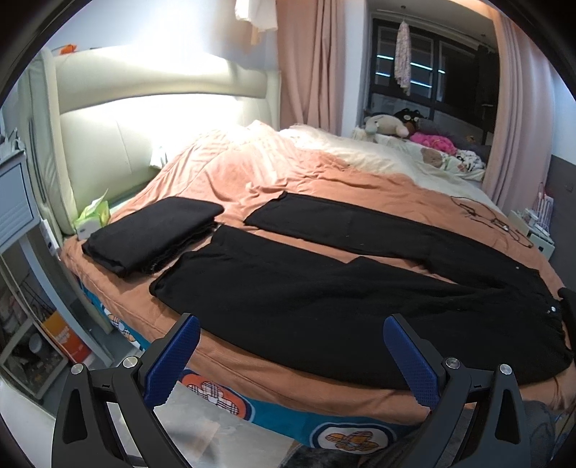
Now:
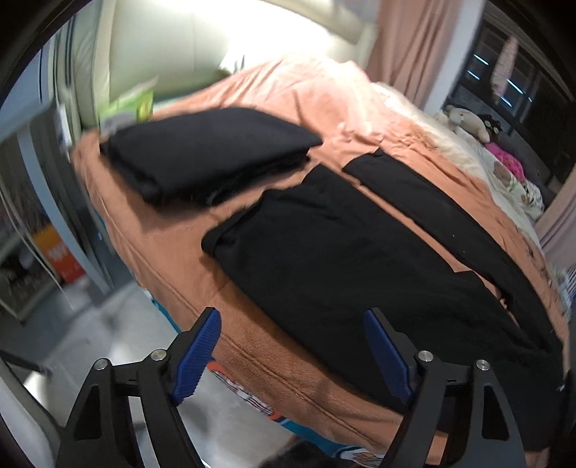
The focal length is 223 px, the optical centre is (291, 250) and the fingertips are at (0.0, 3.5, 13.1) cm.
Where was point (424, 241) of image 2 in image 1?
[309, 250]
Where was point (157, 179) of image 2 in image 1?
[121, 262]
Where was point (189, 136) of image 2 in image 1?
[135, 232]
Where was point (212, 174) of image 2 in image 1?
[149, 253]
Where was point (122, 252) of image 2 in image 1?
[111, 308]
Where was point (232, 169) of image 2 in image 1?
[161, 247]
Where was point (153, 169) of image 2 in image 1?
[118, 257]
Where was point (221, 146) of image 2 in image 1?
[154, 234]
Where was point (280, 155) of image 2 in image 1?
[191, 229]
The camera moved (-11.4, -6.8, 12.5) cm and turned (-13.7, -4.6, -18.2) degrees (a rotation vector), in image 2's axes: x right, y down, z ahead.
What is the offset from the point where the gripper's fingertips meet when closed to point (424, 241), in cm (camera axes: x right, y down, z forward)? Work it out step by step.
Same point in image 1: (309, 250)
Lens distortion: too large to triangulate
Depth ≈ 27.5 cm
Right of the camera ≈ 18.9 cm
Down from the camera ≈ -1.2 cm
From the fingertips = (right, down, depth) - fingertips = (18.9, -1.2, 27.5) - (0.0, 3.5, 13.1) = (18.9, -4.7, 14.4) cm
Between the fingers? no
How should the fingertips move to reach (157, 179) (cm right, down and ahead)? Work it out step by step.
Same point in image 1: (121, 262)
Lens distortion: too large to triangulate
Depth ≈ 17.1 cm
Right of the camera ≈ -12.3 cm
Down from the camera ≈ -6.6 cm
From the fingertips = (right, down, depth) - fingertips = (-12.3, -6.6, 17.1) - (0.0, 3.5, 13.1) = (-12.3, -10.1, 4.0) cm
Between the fingers? no
